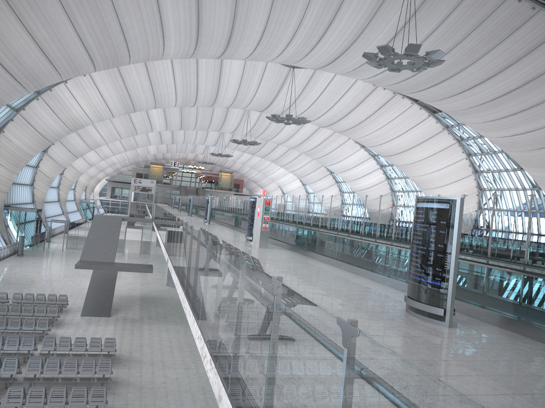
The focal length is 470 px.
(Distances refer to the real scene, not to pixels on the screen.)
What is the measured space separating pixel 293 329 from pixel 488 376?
3315 mm

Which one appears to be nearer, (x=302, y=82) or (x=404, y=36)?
(x=404, y=36)

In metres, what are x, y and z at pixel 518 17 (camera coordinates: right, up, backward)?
(13.98, 10.59, -26.80)

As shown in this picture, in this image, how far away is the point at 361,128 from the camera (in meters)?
50.7

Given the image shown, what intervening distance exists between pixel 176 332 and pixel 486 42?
24.4 m

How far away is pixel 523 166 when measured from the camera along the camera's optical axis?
40165 millimetres

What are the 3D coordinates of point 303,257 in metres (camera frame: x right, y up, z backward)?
(0.97, -1.71, -14.95)

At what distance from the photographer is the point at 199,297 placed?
5.70 metres

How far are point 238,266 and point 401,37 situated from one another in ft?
93.1

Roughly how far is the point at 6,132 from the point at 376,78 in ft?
100

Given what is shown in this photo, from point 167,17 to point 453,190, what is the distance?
3881 centimetres

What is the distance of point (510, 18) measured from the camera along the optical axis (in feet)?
88.2

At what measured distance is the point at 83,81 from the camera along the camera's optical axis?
3931 centimetres

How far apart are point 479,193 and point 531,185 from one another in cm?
725

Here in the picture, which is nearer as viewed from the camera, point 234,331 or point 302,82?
point 234,331

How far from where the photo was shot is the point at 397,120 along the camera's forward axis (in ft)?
158

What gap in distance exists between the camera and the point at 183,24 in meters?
26.4

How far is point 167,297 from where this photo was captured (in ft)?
101

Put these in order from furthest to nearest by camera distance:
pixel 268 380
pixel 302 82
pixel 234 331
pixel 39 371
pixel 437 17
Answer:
1. pixel 302 82
2. pixel 437 17
3. pixel 39 371
4. pixel 234 331
5. pixel 268 380

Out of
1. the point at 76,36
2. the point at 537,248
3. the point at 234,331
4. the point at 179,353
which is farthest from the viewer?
the point at 76,36

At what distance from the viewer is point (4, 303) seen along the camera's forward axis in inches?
956

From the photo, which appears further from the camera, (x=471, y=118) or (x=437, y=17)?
(x=471, y=118)

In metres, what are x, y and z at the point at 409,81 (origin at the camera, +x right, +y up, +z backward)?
(9.78, 8.79, -33.68)
